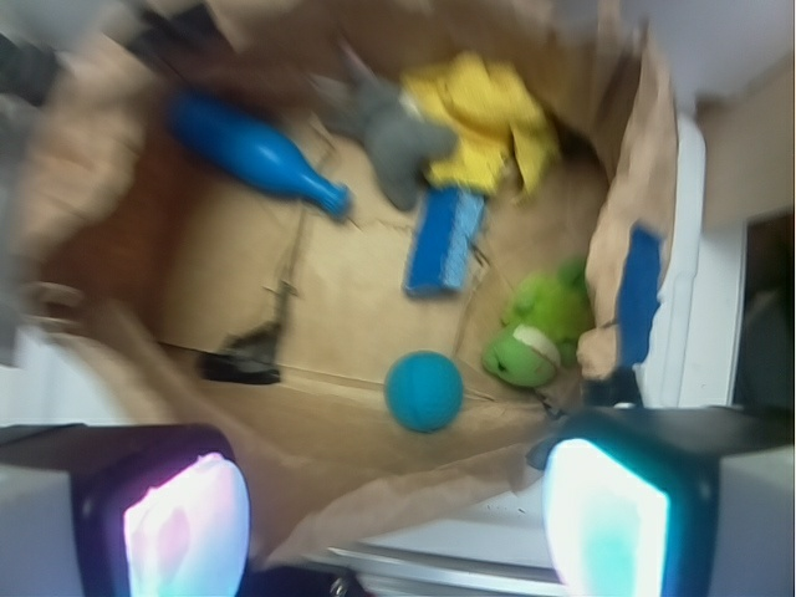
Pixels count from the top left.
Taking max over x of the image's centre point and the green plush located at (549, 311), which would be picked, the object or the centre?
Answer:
The object.
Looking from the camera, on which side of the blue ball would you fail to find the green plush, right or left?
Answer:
Left.
